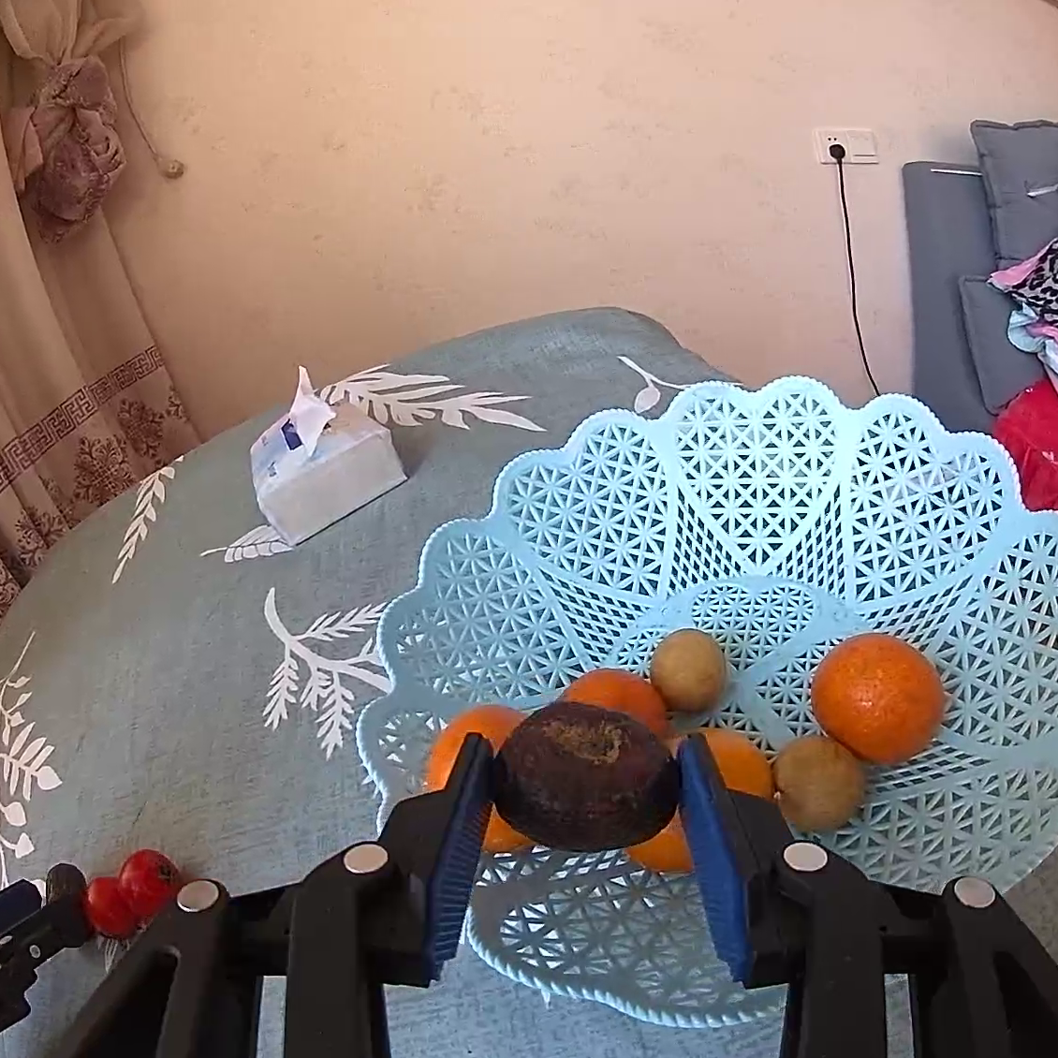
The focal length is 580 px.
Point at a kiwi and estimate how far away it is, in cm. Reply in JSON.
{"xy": [583, 776], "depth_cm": 10.7}
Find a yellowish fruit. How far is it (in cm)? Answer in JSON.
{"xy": [817, 776], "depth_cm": 13.2}
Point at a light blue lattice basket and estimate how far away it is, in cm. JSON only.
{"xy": [781, 518], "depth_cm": 21.6}
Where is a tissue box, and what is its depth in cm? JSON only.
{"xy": [307, 484], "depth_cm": 32.4}
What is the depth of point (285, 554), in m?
0.332
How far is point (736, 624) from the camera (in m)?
0.203
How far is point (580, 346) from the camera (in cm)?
44.7
